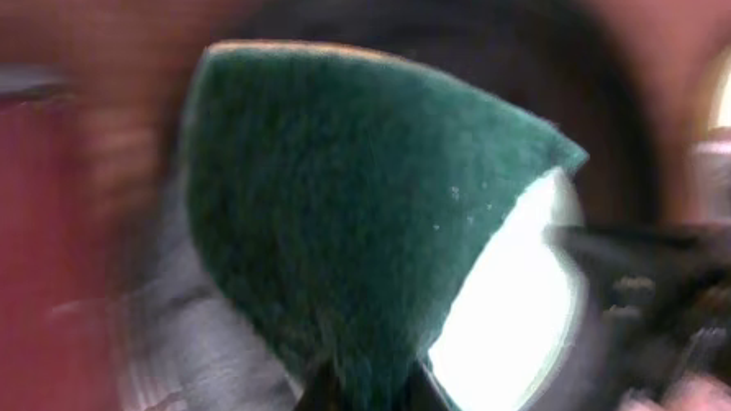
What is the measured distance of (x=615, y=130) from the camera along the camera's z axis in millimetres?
385

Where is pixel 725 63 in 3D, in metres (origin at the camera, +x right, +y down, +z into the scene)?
(0.311, -0.123, 0.451)

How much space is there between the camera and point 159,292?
237 millimetres

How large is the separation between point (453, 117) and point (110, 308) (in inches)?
7.50

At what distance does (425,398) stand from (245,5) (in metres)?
0.223

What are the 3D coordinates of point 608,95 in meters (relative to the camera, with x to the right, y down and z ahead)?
(0.176, -0.079, 0.381)

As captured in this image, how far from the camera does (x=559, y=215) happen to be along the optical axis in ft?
1.183

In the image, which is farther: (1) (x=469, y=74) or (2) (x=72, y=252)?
(1) (x=469, y=74)

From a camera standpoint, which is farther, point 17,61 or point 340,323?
point 17,61

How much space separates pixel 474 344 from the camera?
12.99 inches

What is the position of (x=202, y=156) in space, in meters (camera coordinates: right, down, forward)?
(-0.031, -0.009, 0.102)

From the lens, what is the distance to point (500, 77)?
1.074 ft

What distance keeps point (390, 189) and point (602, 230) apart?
0.796ft

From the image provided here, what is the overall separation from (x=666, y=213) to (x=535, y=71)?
0.591ft

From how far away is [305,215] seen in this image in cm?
9.1

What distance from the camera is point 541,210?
351 millimetres

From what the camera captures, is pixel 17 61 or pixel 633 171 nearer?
pixel 17 61

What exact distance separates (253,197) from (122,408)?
181 millimetres

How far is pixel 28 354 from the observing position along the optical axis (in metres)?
0.210

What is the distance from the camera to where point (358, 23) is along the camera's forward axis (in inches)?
10.84

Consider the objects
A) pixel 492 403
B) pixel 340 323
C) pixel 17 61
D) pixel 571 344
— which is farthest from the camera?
pixel 571 344

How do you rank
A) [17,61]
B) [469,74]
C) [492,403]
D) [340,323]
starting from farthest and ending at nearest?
1. [492,403]
2. [469,74]
3. [17,61]
4. [340,323]

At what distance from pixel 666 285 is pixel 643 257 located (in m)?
0.017
